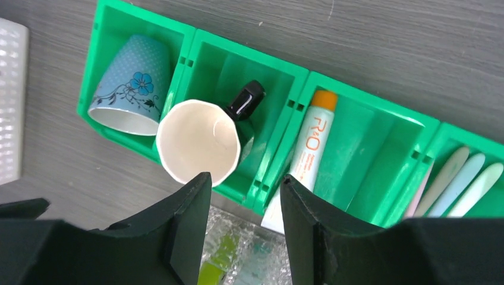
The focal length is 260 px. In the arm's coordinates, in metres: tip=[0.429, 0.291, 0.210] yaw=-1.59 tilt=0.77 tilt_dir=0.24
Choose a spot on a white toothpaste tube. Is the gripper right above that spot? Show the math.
White toothpaste tube: at (319, 117)
Going straight down, the gripper lands at: (272, 148)
Offset right in the picture ≈ 0.045 m
Offset up in the picture ≈ 0.031 m
Picture right, in the arm's axes = (cos(yaw), sin(yaw)) = (cos(-1.59), sin(-1.59)) = (-0.019, -1.000)
Picture up, in the arm's axes = (-sin(yaw), cos(yaw)) = (1.000, -0.019)
Move = offset right × picture right + offset up × picture up = 0.045 × (-0.019, -1.000) + 0.031 × (1.000, -0.019) = (0.030, -0.046) m
New position = tip + move = (0.429, 0.291) + (0.030, -0.046) = (0.459, 0.245) m
Distance to move = √(0.030² + (-0.046)²) = 0.055 m
Lined up (within 0.02 m)? 0.055 ≥ 0.02, so no
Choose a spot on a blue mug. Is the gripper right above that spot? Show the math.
Blue mug: at (132, 90)
Going straight down, the gripper lands at: (272, 148)
Offset right in the picture ≈ -0.146 m
Offset up in the picture ≈ 0.058 m
Picture right, in the arm's axes = (cos(yaw), sin(yaw)) = (cos(-1.59), sin(-1.59)) = (-0.019, -1.000)
Picture up, in the arm's axes = (-sin(yaw), cos(yaw)) = (1.000, -0.019)
Move = offset right × picture right + offset up × picture up = -0.146 × (-0.019, -1.000) + 0.058 × (1.000, -0.019) = (0.061, 0.145) m
New position = tip + move = (0.429, 0.291) + (0.061, 0.145) = (0.490, 0.436) m
Distance to move = √(0.061² + 0.145²) = 0.157 m
Lined up (within 0.02 m)? 0.157 ≥ 0.02, so no
